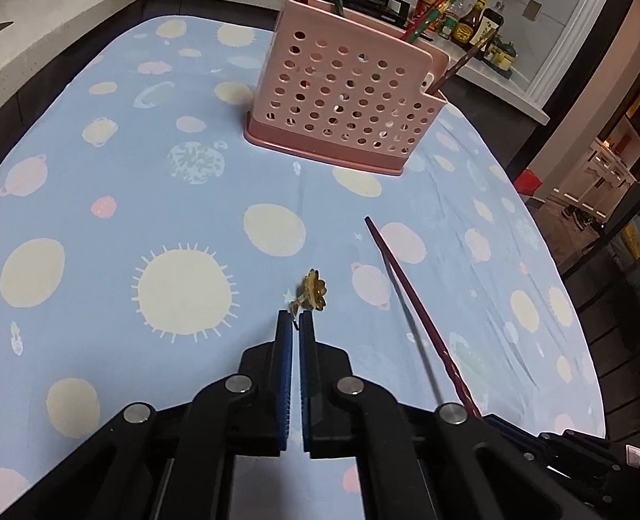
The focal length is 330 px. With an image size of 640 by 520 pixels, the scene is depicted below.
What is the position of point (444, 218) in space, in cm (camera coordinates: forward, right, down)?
(35.0, 14.0, -4.4)

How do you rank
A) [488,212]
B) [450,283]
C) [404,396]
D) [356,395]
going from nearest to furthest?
1. [356,395]
2. [404,396]
3. [450,283]
4. [488,212]

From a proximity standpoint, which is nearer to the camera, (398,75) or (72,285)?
(72,285)

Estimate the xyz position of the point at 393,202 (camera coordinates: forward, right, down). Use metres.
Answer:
(0.331, 0.076, -0.058)

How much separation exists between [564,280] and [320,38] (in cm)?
111.2

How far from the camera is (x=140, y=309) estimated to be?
17.9 centimetres

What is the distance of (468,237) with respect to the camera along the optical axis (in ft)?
1.145

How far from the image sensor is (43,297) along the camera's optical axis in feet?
0.495

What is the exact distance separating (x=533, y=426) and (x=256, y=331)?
26.8 cm

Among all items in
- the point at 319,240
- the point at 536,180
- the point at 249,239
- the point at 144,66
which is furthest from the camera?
the point at 536,180

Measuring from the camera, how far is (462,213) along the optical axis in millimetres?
373

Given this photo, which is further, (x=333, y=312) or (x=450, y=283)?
(x=450, y=283)

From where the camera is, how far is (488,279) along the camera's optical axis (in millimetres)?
321

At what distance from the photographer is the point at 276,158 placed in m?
0.303

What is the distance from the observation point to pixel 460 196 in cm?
39.6

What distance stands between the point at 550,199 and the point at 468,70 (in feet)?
8.359

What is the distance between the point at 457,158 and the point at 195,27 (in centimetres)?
47.6

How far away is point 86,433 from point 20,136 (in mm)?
352

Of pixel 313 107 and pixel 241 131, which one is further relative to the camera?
pixel 241 131

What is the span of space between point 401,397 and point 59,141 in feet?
1.142

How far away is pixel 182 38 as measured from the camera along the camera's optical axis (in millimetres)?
397

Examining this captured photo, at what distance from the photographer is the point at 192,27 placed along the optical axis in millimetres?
410

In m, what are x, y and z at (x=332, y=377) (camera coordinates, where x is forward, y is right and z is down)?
(0.089, 0.004, 0.033)
